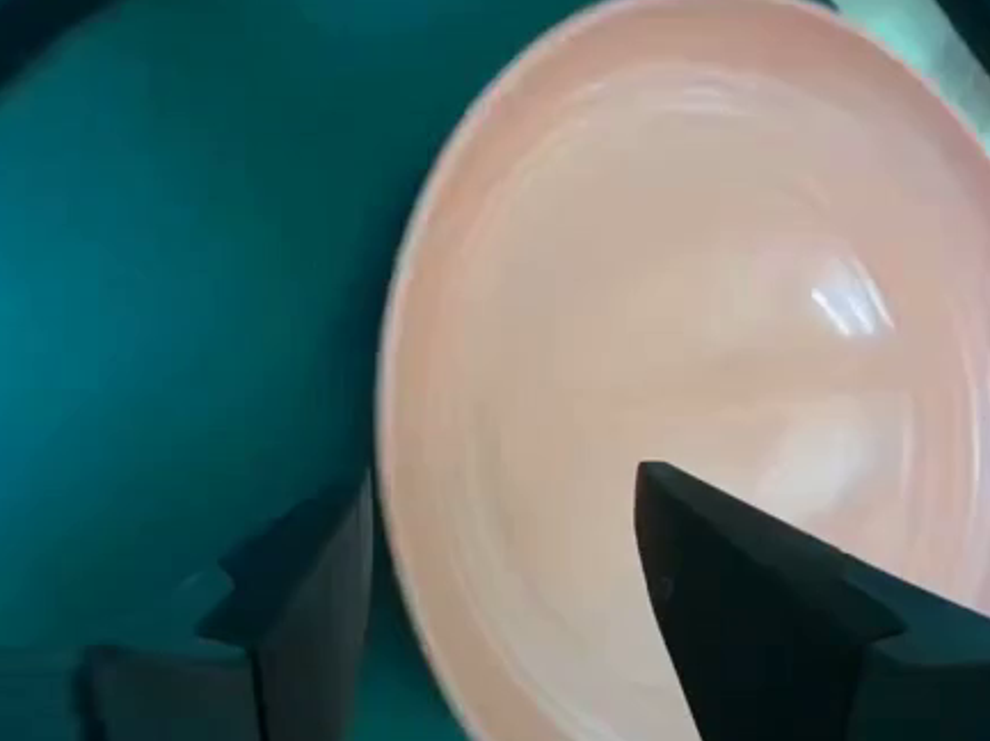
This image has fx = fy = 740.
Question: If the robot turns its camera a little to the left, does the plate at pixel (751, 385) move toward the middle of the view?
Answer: no

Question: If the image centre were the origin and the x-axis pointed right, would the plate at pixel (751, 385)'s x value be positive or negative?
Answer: positive

